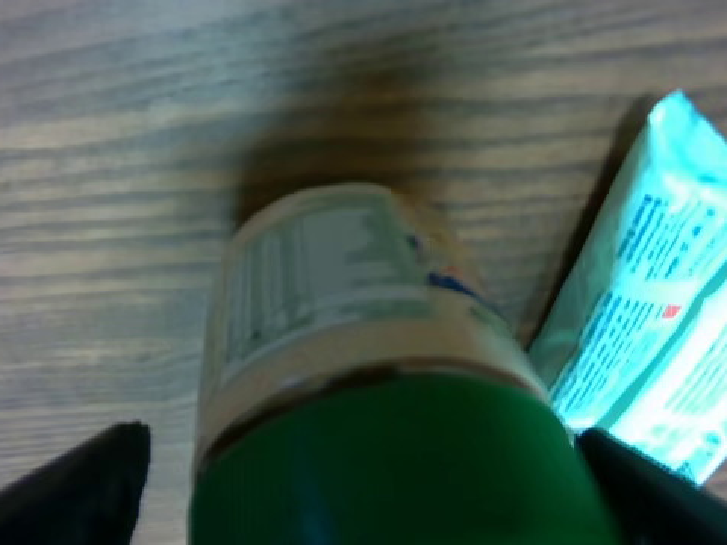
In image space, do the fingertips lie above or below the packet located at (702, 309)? Below.
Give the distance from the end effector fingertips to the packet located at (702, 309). 98 mm.
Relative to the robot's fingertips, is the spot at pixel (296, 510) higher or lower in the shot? Lower.
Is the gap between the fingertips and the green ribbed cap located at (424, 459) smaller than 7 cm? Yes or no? Yes.
